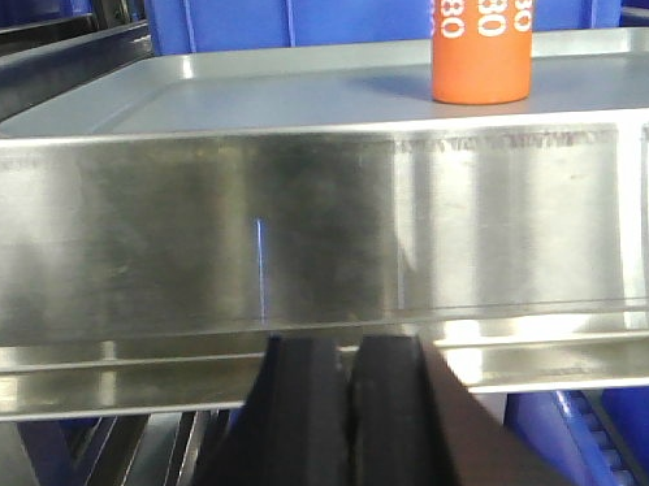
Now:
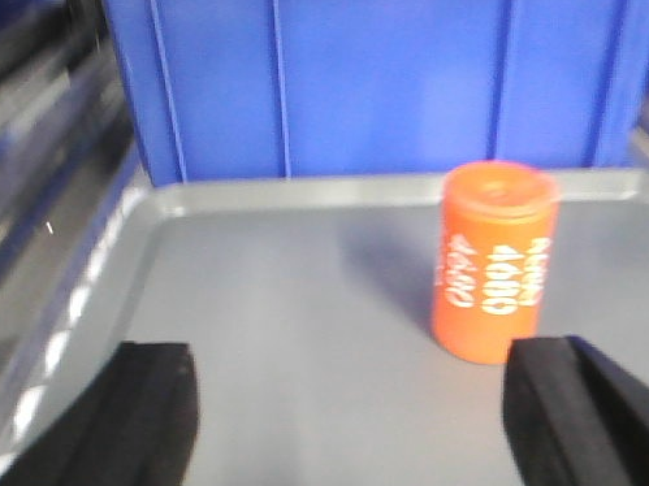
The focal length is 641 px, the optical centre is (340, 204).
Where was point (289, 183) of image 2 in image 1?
[293, 48]
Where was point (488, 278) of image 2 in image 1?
out of view
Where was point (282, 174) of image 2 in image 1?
[287, 45]
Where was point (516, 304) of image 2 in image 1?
[508, 24]
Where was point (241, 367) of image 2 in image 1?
[245, 125]
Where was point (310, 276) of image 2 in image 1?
[313, 93]
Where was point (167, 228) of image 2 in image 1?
[177, 86]
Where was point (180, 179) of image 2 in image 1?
[190, 57]
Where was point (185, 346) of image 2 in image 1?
on the gripper
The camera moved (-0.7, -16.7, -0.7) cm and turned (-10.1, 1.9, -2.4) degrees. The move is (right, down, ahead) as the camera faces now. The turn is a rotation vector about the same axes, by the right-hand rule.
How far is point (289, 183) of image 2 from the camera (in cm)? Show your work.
In image 1: (293, 48)
Lens distortion: small
With the camera's turn undone = (293, 48) rotated by (10.1, -1.9, 2.4) degrees = (277, -82)
Parallax in y = -82 − 183 = -265 px
Pixels from centre = -82 − 204 = -286 px
Depth = (focal length × move down − pixels from centre × move ahead) / parallax = (641 × (-16.7) − (-286) × (-0.7)) / (-265) = (-10704.7 − 200.2) / (-265) = -10904.9 / (-265) = 41.2 cm
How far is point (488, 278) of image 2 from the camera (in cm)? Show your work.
In image 1: out of view, so can't triangulate
Estimated depth ≈ 26.6 cm
